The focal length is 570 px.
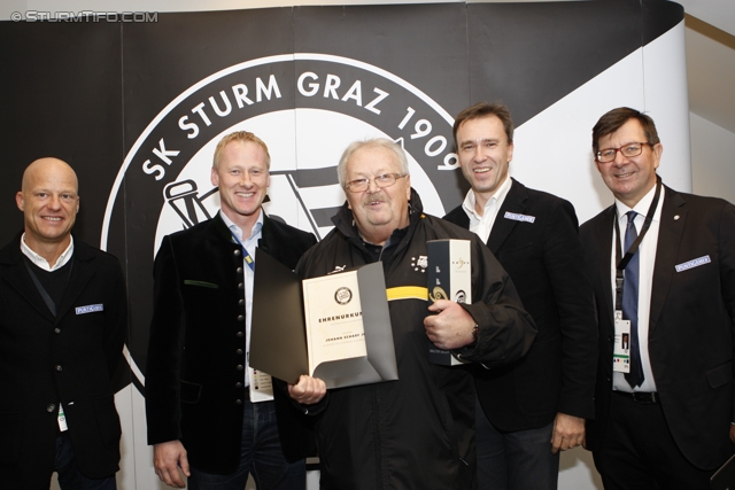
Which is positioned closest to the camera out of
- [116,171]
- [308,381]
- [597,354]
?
[308,381]

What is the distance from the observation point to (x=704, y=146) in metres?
6.36

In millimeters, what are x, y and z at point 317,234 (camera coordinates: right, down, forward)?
(-312, -65, 3551)

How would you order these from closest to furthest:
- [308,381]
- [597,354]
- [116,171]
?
[308,381] → [597,354] → [116,171]

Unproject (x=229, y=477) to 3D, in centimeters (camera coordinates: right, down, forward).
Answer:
(-58, 98, 238)

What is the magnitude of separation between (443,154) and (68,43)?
246cm

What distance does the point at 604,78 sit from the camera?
11.6 ft

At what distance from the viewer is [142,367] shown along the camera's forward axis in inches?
137

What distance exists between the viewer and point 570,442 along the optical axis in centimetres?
225

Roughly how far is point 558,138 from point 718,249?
57.8 inches

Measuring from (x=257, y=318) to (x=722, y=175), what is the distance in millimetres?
6394

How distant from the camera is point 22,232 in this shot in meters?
2.70

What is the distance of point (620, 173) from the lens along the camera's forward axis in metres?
2.47

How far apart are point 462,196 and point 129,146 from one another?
210 centimetres

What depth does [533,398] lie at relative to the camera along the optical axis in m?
2.26

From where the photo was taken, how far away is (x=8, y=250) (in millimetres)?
2594

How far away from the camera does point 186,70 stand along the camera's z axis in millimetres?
3559

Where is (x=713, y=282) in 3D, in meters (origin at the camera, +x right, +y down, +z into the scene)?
(1.38, 0.15, 2.26)

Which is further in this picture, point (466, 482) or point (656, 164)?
point (656, 164)

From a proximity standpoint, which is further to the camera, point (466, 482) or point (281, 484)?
point (281, 484)

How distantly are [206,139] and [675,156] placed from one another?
2908mm

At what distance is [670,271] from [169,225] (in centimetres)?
276

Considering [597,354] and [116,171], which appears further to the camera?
[116,171]
